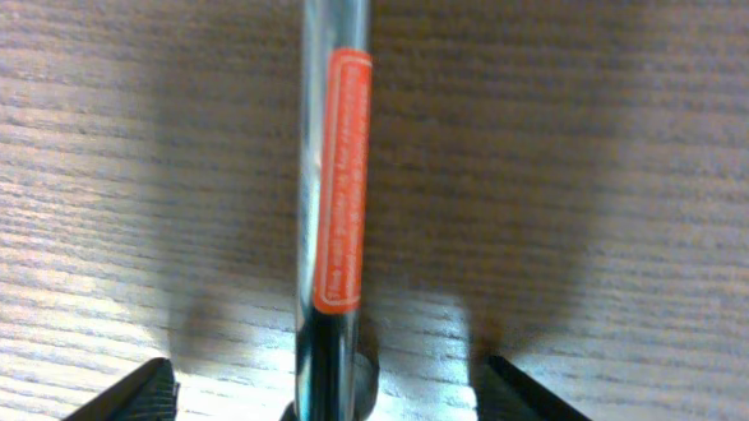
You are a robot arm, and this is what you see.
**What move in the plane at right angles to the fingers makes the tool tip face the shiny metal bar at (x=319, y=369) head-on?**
0.2 cm to the left / 2.8 cm up

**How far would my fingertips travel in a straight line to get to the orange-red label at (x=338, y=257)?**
~4.9 cm

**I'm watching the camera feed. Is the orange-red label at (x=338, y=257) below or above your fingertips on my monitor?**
above

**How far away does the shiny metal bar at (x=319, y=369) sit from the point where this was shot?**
~6.0 cm

